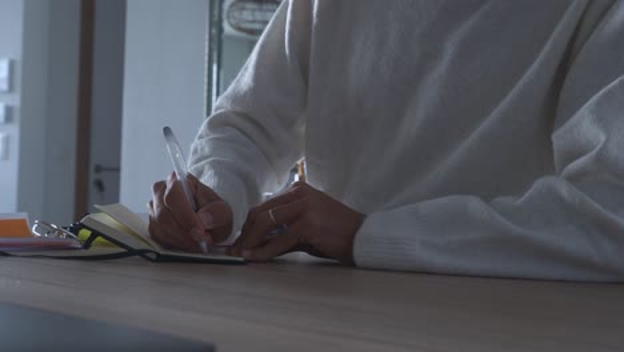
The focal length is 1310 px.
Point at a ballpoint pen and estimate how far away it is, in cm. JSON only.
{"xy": [182, 172], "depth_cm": 136.8}
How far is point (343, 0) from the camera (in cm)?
163.4
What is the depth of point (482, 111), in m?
1.487
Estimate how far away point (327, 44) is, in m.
1.639
